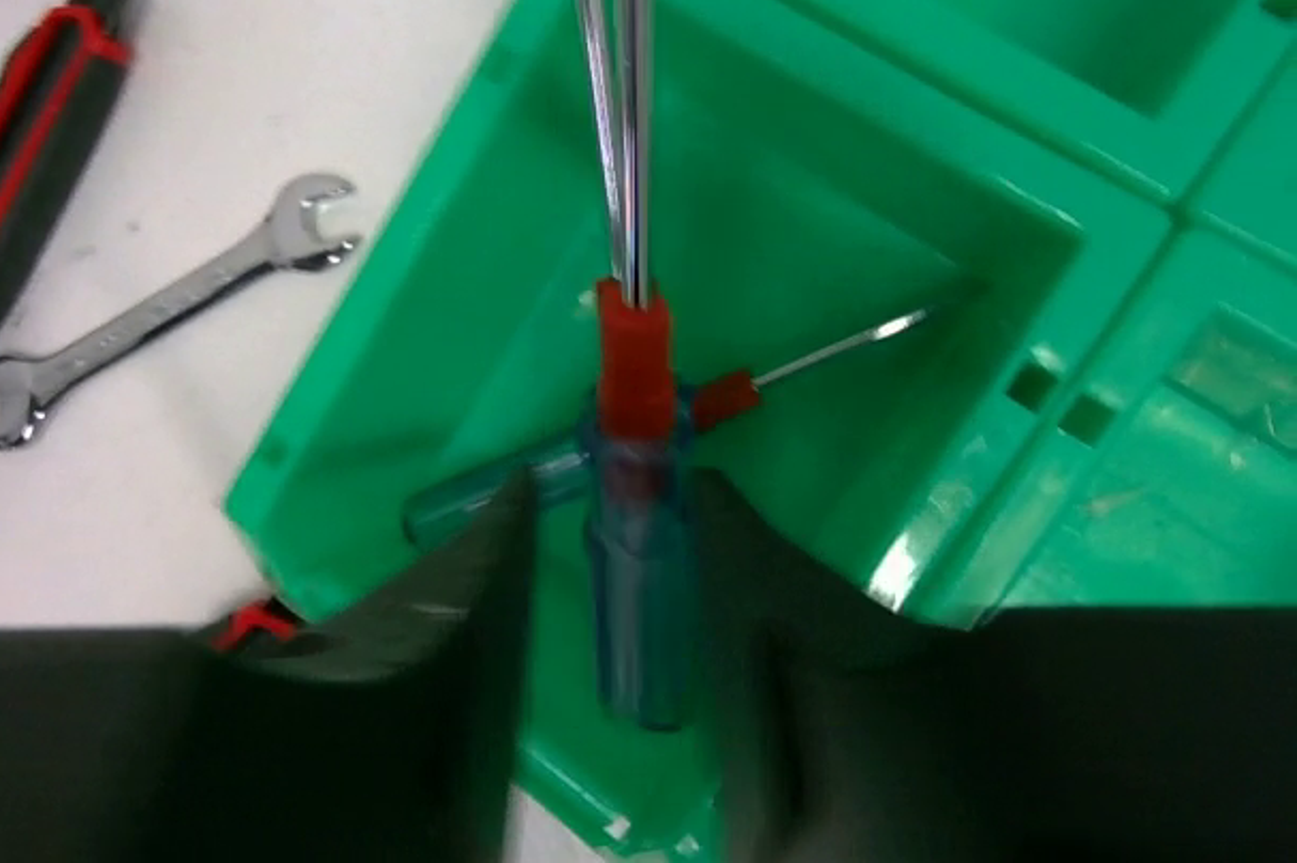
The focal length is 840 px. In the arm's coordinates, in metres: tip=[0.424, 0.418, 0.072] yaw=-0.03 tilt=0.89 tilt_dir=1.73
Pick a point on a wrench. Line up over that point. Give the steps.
Wrench: pixel (26, 383)
Spot straight below the gripper: (643, 470)
Offset right in the picture ≈ -0.215 m
Offset up in the picture ≈ 0.019 m
Picture right, in the arm's axes = (cos(yaw), sin(yaw)) = (cos(-0.03), sin(-0.03)) = (1.000, -0.030)
Picture up, in the arm's axes = (-sin(yaw), cos(yaw)) = (0.030, 1.000)
Move = offset right × picture right + offset up × picture up = -0.215 × (1.000, -0.030) + 0.019 × (0.030, 1.000) = (-0.214, 0.025) m
Goal = tip + move = (0.424, 0.418) + (-0.214, 0.025) = (0.210, 0.443) m
Distance to move = √((-0.214)² + 0.025²) = 0.215 m
Lined up before the move (within 0.02 m)? 0.215 ≥ 0.02, so no
